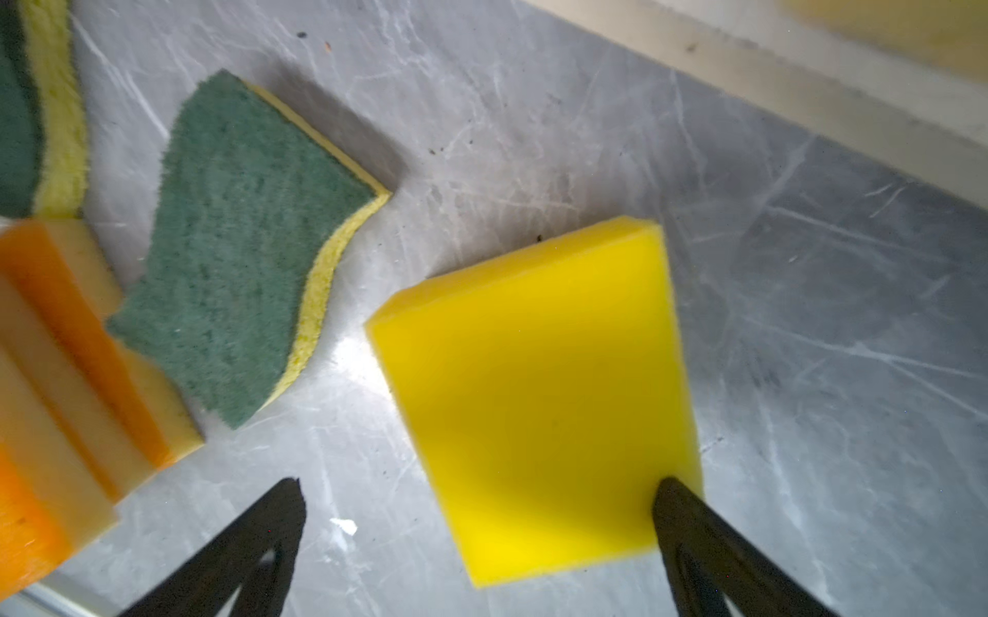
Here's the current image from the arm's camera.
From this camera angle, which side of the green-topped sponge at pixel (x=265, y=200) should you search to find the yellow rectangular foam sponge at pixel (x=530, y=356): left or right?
right
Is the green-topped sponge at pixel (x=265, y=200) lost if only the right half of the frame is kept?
yes
